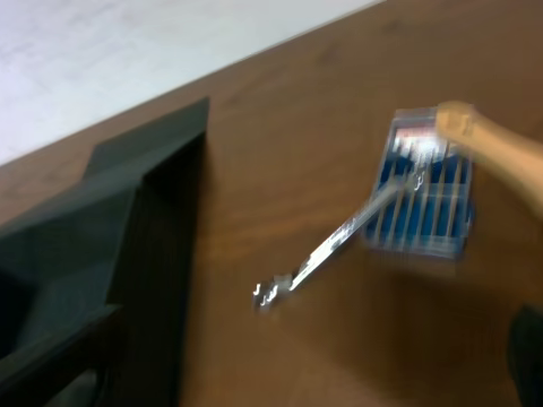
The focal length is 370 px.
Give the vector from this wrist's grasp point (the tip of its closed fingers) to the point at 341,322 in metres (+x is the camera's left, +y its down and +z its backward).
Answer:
(-0.040, 0.046, -0.151)

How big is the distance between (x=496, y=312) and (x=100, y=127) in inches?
23.80

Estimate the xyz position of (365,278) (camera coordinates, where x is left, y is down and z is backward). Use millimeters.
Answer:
(-68, 53, -257)

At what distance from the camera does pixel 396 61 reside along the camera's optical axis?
39.1cm

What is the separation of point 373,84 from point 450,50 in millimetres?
85

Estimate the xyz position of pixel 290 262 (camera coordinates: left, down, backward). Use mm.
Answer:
(-16, 47, -294)

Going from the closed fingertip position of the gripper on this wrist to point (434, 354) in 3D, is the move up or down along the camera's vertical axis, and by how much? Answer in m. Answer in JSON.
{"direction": "down", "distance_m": 0.055}

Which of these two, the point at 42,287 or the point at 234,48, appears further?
the point at 234,48

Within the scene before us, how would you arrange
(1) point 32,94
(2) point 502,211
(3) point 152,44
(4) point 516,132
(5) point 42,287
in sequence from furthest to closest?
(1) point 32,94 > (3) point 152,44 > (5) point 42,287 > (4) point 516,132 > (2) point 502,211

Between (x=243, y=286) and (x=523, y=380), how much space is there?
0.235 meters

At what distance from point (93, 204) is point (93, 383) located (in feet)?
0.861

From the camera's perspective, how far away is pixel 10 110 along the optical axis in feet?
1.984

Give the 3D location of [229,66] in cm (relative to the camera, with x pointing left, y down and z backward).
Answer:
(6.1, -20.4, -55.0)

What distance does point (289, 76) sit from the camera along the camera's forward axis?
0.464 meters

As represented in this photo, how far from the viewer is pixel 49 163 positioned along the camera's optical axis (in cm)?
61.1

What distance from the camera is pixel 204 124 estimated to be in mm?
476

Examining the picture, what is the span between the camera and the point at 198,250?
34.8 centimetres

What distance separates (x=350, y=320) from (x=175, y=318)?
0.451 feet

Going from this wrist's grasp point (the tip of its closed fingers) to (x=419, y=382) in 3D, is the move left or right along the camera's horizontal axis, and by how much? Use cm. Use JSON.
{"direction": "right", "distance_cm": 7.7}

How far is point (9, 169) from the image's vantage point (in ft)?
2.186

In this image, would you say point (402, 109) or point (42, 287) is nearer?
point (402, 109)

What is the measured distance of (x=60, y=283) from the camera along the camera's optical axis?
402 millimetres

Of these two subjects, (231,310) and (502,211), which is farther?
(231,310)

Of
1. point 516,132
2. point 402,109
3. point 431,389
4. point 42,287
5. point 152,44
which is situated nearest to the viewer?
point 431,389

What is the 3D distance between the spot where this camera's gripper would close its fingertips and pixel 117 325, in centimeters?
4.4

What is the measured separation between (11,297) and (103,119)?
12.98 inches

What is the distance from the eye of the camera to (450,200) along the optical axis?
9.76 inches
